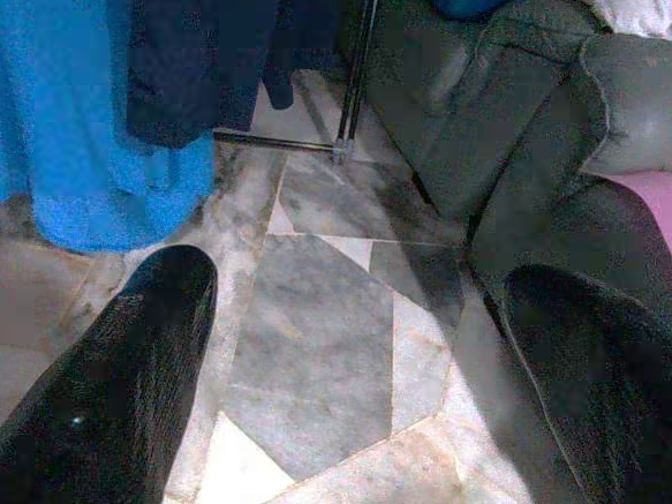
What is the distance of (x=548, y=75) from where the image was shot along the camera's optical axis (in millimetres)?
830

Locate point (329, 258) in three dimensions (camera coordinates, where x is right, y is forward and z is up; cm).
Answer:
(-1.5, 101.9, -1.5)

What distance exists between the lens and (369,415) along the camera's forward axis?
81.5 cm

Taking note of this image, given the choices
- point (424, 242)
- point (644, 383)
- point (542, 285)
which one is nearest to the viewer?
point (644, 383)

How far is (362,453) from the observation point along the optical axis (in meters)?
0.770

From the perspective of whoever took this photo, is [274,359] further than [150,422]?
Yes

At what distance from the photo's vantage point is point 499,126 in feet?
3.082

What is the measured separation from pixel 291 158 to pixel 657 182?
2.621 ft

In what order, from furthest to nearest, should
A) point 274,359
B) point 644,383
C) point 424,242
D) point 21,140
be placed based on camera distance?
point 424,242 > point 274,359 > point 21,140 > point 644,383

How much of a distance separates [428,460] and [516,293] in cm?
79.0

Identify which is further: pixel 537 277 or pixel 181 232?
pixel 181 232

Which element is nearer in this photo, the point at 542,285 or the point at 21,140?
the point at 542,285

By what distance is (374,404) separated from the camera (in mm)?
831

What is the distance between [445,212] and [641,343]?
109.9 cm

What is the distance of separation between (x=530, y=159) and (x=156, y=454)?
0.915 metres

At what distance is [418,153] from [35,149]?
850 mm

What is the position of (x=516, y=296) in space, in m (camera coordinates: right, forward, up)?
(0.036, 0.094, -0.009)

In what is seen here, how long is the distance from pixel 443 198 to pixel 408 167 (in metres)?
0.209

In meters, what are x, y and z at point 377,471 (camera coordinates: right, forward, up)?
(0.067, 0.759, -0.356)

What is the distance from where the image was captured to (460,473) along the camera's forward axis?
79.9cm

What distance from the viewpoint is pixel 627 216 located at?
2.164 ft

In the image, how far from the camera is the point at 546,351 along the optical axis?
86 mm

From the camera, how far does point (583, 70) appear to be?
753 mm
